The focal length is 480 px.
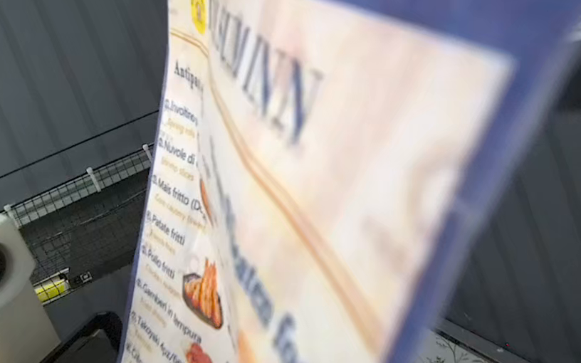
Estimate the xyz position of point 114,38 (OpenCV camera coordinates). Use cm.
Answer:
(-27.2, -20.6, 71.0)

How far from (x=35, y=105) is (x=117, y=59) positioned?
0.444 feet

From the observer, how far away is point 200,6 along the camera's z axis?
0.12 meters

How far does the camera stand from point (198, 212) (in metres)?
0.14

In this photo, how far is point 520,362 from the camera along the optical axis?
22.83 inches

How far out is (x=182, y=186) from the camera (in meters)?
0.14

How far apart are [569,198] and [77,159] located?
2.050 ft

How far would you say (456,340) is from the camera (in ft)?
2.15

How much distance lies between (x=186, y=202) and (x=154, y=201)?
0.057 ft

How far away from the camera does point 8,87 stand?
66.5 centimetres

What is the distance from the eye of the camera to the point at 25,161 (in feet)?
2.22

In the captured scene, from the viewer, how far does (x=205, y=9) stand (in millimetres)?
116

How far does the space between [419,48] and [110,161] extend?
0.72 m

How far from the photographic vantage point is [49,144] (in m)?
0.69

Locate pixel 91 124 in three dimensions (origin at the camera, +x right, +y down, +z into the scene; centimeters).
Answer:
(-30.4, -8.3, 70.5)

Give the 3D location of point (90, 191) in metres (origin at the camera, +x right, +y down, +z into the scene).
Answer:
(-0.296, 0.012, 0.683)
